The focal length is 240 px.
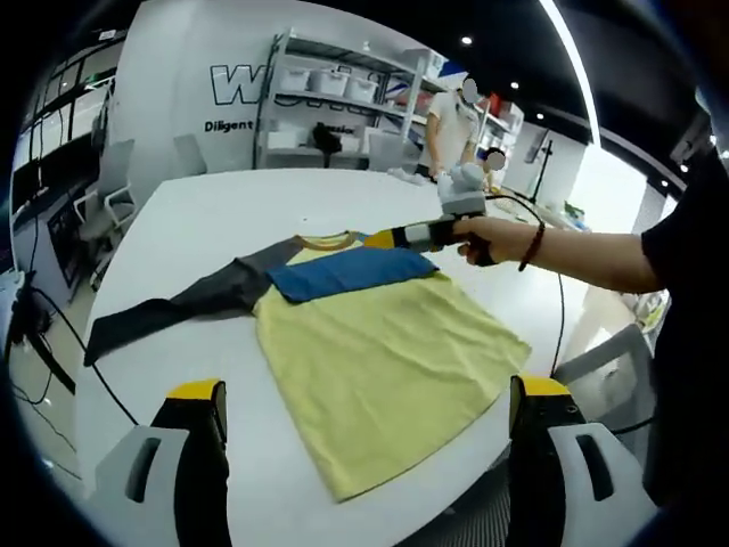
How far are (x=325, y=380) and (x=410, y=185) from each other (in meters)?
1.115

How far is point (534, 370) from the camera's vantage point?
294 millimetres

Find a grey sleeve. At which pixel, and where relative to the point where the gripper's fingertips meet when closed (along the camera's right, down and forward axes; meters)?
[171,310], offset (-0.270, 0.001, 0.121)

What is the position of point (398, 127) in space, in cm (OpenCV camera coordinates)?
(38.9, -203.3, 291.7)

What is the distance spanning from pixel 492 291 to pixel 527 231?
0.235 metres

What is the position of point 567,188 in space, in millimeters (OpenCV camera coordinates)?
(4765, -2035, 4100)

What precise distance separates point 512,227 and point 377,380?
9.87 inches

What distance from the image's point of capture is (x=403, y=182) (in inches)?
46.23

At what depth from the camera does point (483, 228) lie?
0.959 ft

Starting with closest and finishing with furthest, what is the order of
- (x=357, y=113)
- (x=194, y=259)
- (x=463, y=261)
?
(x=194, y=259)
(x=463, y=261)
(x=357, y=113)

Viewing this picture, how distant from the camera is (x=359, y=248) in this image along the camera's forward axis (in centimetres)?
48.4

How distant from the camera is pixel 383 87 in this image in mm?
2468

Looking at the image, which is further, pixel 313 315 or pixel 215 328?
pixel 313 315

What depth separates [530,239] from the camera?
251mm

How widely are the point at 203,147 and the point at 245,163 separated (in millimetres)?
531

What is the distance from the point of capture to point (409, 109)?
2.181 metres

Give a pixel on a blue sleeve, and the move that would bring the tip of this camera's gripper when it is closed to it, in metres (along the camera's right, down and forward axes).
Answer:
(347, 271), offset (-0.035, -0.053, 0.286)

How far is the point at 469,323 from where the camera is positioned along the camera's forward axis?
1.194 feet

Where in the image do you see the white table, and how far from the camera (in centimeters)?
(194,228), 43.5 centimeters

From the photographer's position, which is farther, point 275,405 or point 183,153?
point 183,153
